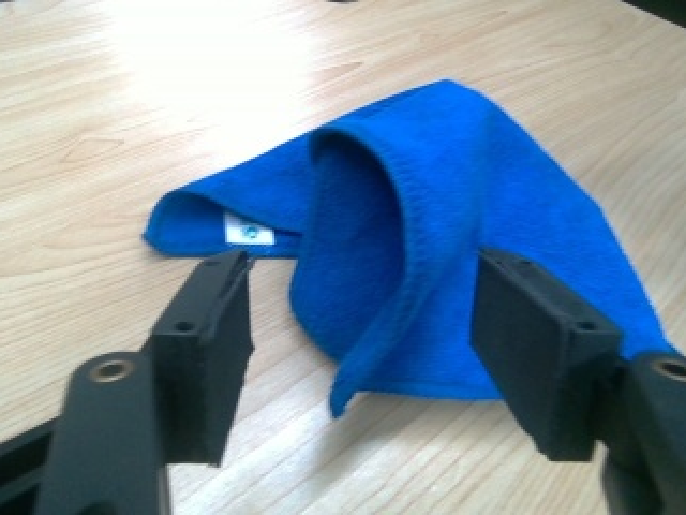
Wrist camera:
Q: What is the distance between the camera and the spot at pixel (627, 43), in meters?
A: I'd estimate 0.404 m.
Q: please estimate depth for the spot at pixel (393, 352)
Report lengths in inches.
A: Looks like 6.5 in.
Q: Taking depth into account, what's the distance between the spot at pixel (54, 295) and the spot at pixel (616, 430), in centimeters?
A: It's about 18.9 cm.
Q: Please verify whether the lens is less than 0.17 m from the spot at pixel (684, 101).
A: no
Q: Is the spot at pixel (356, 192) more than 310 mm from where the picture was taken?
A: no
